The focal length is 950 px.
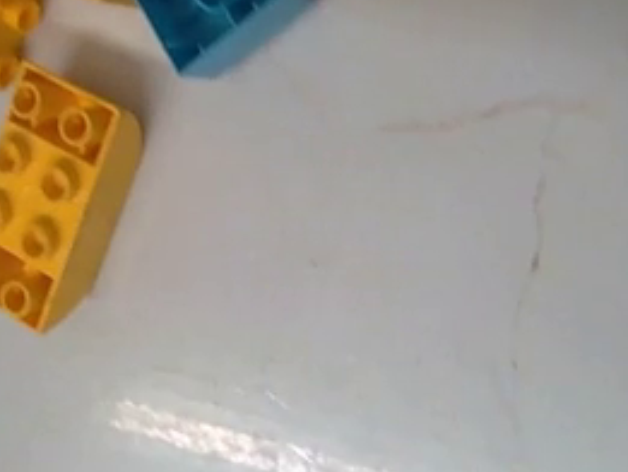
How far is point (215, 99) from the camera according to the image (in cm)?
23.5

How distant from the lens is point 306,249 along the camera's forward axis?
0.760 ft

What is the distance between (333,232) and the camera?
22.8 centimetres

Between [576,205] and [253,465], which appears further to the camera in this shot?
[253,465]

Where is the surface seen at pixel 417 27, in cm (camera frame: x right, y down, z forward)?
(2.3, -4.7, 21.6)

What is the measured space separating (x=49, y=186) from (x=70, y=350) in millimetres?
53

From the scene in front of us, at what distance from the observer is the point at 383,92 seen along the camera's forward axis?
0.220 metres

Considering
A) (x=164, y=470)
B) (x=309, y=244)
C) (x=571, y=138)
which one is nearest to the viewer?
(x=571, y=138)

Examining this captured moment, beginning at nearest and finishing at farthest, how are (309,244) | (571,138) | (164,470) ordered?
(571,138) < (309,244) < (164,470)

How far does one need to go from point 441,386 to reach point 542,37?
0.082 meters

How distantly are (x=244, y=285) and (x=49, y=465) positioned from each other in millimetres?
84

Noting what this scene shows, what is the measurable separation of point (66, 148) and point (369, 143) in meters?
0.075

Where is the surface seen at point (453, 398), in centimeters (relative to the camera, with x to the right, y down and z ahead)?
(3.2, 3.7, 22.3)

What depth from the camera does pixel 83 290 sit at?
0.819ft

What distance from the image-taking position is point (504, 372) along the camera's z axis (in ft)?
0.716

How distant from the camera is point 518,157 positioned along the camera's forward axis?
0.694ft

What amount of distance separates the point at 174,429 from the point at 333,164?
3.29 inches

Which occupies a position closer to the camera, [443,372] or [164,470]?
[443,372]

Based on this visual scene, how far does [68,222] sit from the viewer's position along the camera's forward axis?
232 millimetres

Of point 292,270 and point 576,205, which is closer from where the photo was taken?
point 576,205

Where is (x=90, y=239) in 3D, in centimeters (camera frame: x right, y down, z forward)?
(-5.8, 0.1, 24.0)

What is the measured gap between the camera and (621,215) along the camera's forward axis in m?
0.205

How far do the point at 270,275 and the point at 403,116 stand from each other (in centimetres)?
5.1
